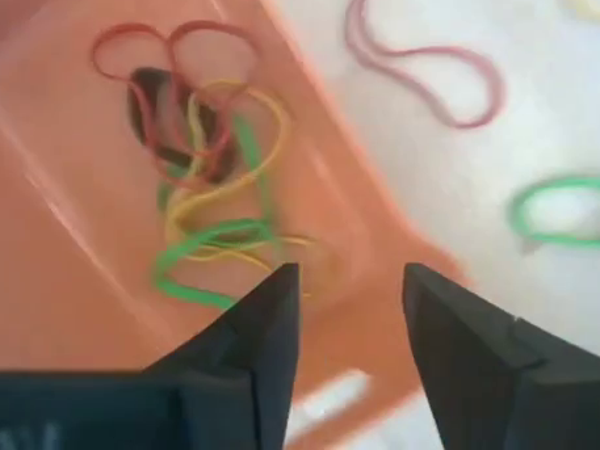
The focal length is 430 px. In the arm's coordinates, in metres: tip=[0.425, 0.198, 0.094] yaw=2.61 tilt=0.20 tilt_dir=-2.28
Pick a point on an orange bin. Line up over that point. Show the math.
Orange bin: at (21, 215)
Going straight down, the gripper lands at: (317, 219)
Gap right in the picture ≈ -0.127 m
Gap up in the picture ≈ 0.004 m
Picture right, in the arm's axes = (cos(yaw), sin(yaw)) = (cos(2.61), sin(2.61)) = (-0.862, 0.507)
Picture up, in the arm's axes = (-sin(yaw), cos(yaw)) = (-0.507, -0.862)
Move = gap right · picture right + gap up · picture up = -0.127 · (-0.862, 0.507) + 0.004 · (-0.507, -0.862) = (0.107, -0.068) m
Goal = tip + move = (0.425, 0.198) + (0.107, -0.068) = (0.532, 0.130) m
Distance to move = √(0.107² + (-0.068)²) = 0.127 m
Lined up before the move (within 0.02 m)? 0.127 ≥ 0.02, so no
